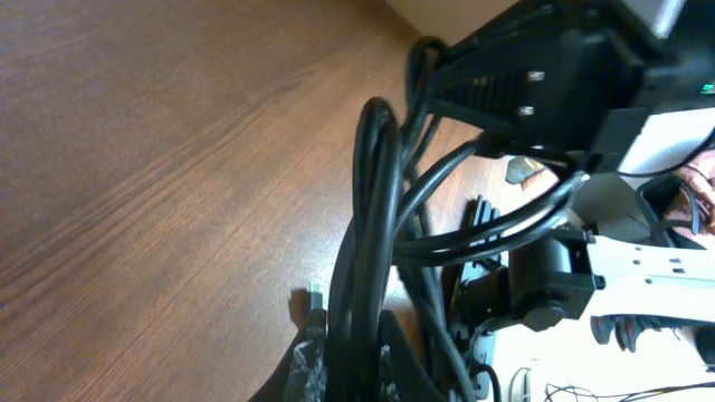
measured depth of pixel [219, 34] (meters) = 0.477
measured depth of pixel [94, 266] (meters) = 0.284
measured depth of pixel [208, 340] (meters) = 0.301
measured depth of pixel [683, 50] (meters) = 0.155
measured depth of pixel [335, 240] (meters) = 0.415
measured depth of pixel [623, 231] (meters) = 2.270
